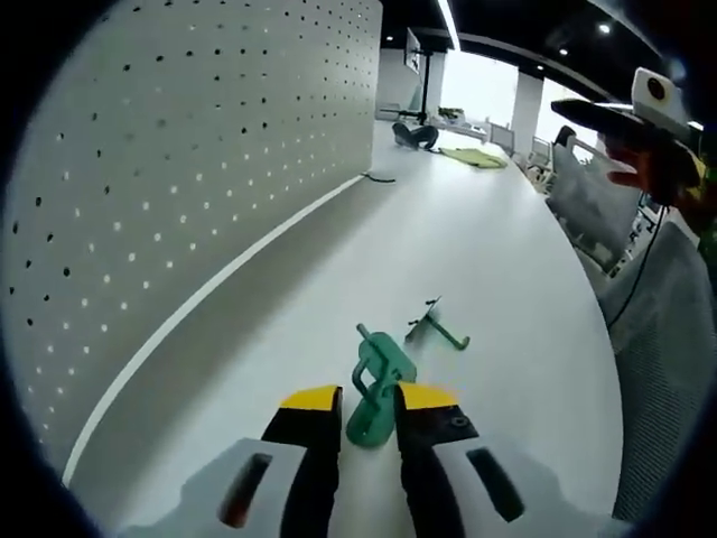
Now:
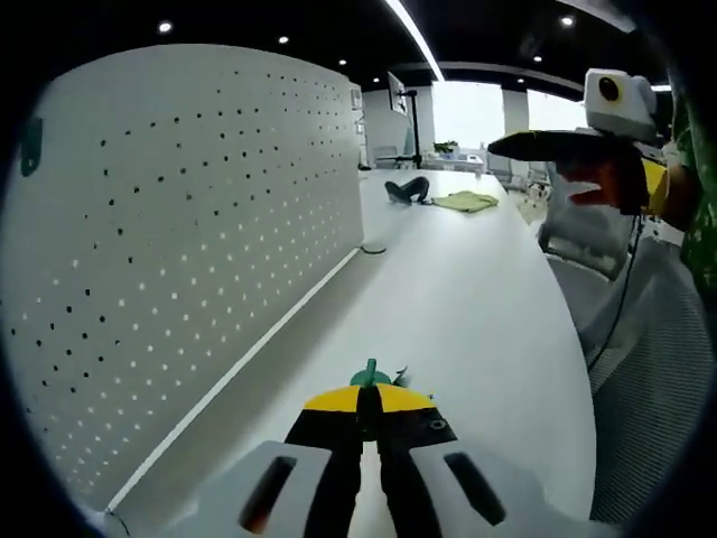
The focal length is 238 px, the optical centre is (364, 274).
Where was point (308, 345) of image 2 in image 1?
[303, 265]
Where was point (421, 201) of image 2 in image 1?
[428, 148]
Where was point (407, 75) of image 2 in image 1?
[423, 39]
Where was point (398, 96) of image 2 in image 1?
[413, 53]
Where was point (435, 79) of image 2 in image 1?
[451, 47]
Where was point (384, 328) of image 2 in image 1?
[399, 255]
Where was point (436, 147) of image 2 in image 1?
[440, 111]
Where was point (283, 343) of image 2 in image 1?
[271, 262]
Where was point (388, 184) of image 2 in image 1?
[396, 126]
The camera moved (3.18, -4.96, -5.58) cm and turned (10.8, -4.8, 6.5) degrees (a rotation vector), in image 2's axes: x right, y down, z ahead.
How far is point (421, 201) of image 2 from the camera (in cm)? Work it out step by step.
In image 1: (428, 148)
Lens distortion: too large to triangulate
Depth ≈ 82.9 cm
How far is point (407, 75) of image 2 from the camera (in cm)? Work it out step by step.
In image 1: (423, 39)
Lens distortion: too large to triangulate
Depth ≈ 382.3 cm
